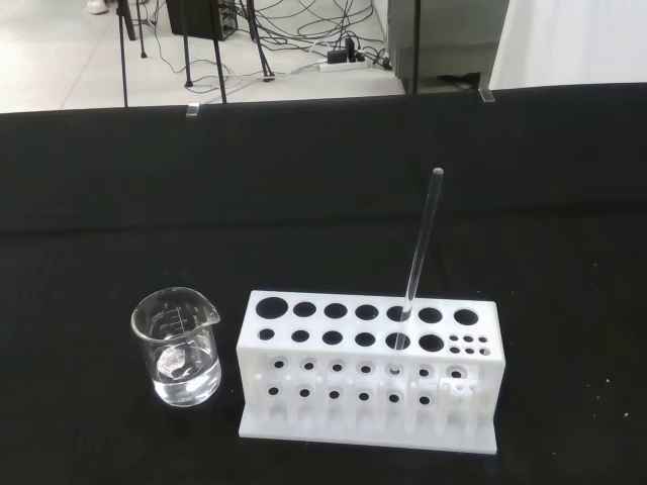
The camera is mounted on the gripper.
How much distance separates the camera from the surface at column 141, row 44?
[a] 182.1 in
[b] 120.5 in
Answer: b
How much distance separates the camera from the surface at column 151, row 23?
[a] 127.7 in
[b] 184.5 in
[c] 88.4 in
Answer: a
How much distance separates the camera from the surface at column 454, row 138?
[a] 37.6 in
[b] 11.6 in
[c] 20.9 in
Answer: a
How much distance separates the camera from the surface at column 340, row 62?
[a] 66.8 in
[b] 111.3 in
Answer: b
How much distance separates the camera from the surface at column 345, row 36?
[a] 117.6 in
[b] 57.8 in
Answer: a
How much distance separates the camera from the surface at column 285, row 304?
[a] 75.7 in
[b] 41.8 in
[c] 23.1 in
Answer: c
